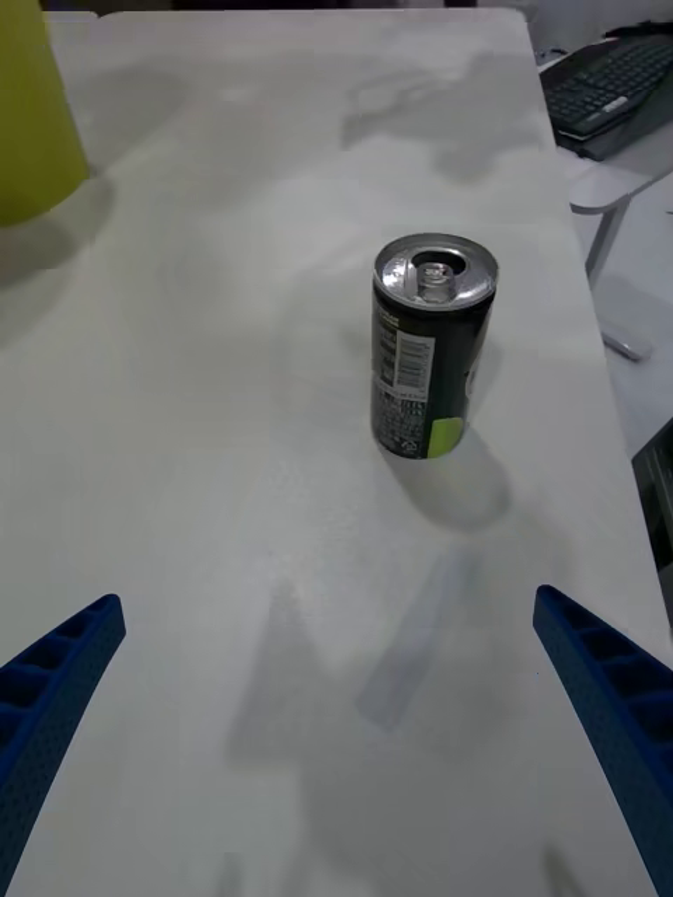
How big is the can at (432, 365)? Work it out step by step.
Physical size ~ 11.2 cm
Edges: (430, 458), (436, 234)
Size in pixels = sqrt((436 - 430)**2 + (458 - 234)**2) = 224 px
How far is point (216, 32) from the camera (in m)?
0.725
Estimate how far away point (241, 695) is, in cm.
22.9
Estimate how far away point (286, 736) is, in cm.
21.9
